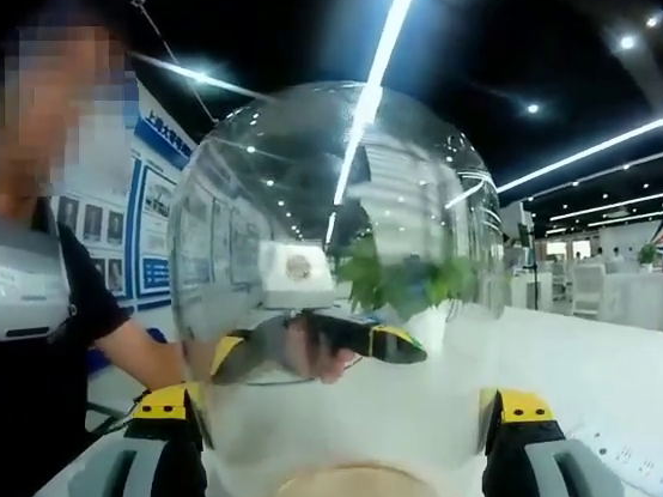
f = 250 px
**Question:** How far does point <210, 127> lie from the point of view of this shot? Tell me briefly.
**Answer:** Approximately 2.63 m.

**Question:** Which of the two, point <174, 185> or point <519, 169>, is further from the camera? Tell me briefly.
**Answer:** The farther one is point <519, 169>.

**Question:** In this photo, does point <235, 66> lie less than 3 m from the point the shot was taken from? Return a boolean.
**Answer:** true

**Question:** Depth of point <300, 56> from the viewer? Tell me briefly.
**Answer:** Looks like 1.89 m.

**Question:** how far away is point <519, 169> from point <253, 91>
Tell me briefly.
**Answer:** Somewhere around 3.94 m.

